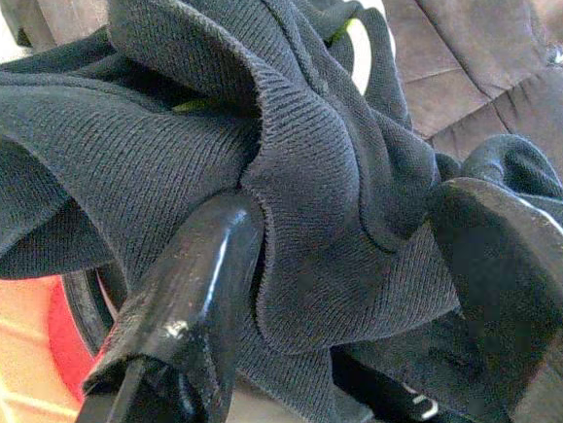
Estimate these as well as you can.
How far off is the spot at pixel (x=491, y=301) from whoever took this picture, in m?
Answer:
Around 0.076 metres
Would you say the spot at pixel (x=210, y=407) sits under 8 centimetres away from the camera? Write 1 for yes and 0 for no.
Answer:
1
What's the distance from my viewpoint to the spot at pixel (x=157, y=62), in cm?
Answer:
Around 9.5 centimetres
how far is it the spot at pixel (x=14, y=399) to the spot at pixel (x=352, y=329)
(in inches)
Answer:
Around 17.0 inches
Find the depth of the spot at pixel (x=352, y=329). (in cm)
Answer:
Around 10.8 centimetres
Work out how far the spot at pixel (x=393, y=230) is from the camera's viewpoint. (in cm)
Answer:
Around 12.0 centimetres
